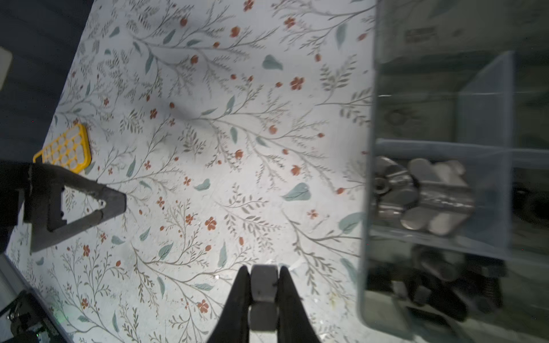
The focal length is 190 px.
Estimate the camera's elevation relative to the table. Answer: roughly 8.8 in
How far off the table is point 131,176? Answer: roughly 0.0 in
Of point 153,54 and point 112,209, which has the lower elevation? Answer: point 153,54
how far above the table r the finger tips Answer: roughly 5.1 in
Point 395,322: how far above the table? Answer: roughly 1.6 in
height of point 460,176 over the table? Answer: roughly 0.8 in
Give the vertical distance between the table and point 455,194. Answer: roughly 1.3 in
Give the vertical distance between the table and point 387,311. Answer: roughly 1.2 in
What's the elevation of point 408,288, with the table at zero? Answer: roughly 0.8 in
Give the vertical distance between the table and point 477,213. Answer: roughly 1.4 in
